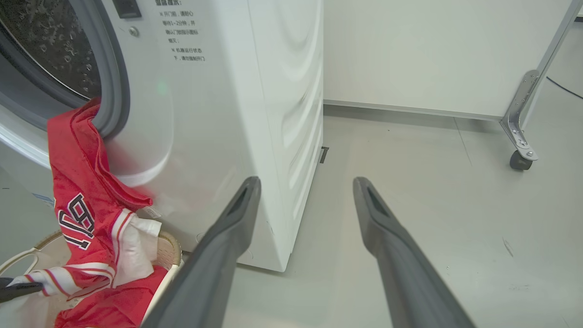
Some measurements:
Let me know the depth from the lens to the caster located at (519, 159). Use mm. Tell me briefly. It's 650 mm away.
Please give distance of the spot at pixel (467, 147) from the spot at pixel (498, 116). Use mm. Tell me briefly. About 140 mm, straight-line.
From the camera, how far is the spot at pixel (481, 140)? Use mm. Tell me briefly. It's about 787 mm away.
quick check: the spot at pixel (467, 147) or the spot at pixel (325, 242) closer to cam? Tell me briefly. The spot at pixel (325, 242) is closer to the camera.
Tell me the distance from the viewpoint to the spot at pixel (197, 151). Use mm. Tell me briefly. It's 281 mm away.
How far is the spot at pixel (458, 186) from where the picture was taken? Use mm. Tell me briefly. Depth: 641 mm.
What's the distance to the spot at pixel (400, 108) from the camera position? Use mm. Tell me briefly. Estimated at 833 mm.
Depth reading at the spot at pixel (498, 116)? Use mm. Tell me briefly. About 750 mm.
